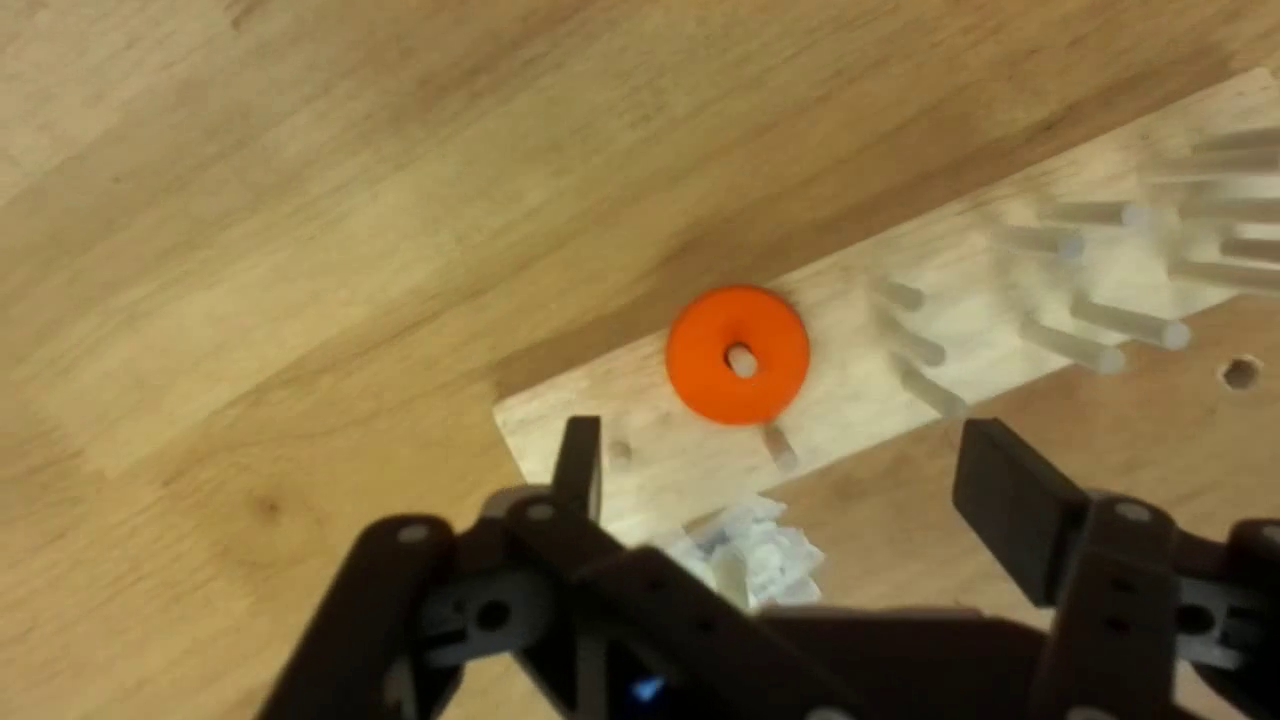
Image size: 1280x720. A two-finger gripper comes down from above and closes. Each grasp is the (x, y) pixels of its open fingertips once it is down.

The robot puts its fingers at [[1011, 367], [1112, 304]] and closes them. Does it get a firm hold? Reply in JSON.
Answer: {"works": false, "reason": "blocked"}

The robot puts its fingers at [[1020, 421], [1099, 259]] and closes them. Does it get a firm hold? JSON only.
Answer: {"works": false, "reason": "blocked"}

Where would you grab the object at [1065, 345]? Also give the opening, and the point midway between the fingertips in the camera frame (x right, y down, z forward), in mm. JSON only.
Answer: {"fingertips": [[1014, 315], [1124, 385]], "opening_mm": 36, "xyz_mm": [111, -4, 191]}

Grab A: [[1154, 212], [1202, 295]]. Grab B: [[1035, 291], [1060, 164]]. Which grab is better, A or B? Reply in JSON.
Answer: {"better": "B", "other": "misses"}

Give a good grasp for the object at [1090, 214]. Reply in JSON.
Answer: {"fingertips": [[942, 293], [1161, 170]]}

